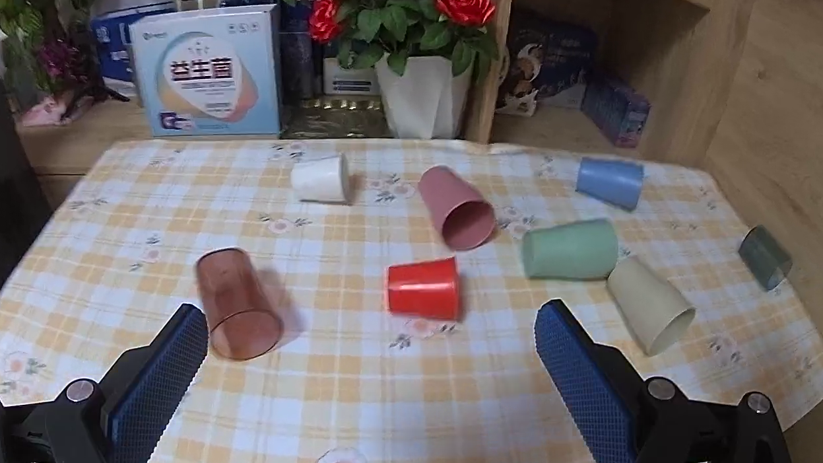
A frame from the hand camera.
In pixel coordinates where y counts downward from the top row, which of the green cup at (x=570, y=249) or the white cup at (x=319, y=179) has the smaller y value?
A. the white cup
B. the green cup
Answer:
A
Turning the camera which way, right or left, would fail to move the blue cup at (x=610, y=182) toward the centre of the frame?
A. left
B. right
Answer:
A
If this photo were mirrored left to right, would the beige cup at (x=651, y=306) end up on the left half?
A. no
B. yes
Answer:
B
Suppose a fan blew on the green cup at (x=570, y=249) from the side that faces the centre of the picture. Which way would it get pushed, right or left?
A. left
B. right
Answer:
B
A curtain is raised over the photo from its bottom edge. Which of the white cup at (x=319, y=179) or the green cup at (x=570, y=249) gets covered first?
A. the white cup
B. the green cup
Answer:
B
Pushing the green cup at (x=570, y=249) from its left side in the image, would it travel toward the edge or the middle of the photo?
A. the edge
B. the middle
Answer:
A
